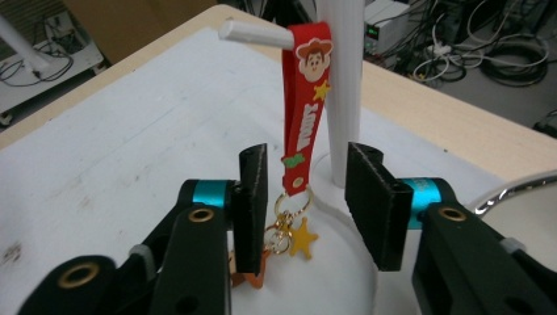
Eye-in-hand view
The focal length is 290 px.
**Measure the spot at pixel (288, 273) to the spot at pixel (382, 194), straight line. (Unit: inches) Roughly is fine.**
6 inches

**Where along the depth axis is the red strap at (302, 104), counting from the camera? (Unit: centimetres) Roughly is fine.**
13 centimetres

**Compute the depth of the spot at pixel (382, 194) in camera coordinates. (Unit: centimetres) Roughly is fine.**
8 centimetres

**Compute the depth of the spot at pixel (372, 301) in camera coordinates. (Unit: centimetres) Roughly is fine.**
18 centimetres

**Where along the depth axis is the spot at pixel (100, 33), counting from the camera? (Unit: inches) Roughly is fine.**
57 inches

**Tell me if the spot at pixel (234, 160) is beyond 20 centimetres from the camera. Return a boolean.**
true

